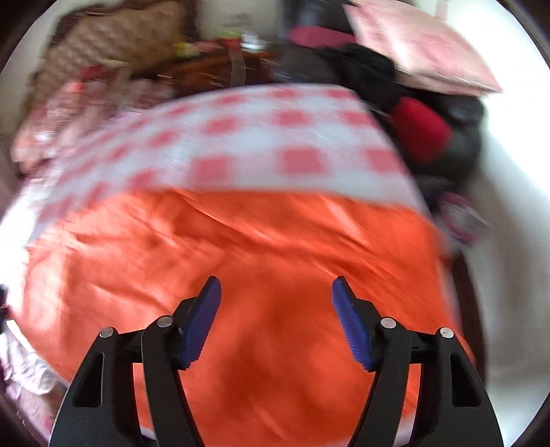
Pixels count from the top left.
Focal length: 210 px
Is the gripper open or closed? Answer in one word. Open
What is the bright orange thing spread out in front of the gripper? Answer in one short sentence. It is a piece of orange fabric.
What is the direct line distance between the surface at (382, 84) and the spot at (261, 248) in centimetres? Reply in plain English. I'd say 65.5 cm.
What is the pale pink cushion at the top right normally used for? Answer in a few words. Resting or leaning on
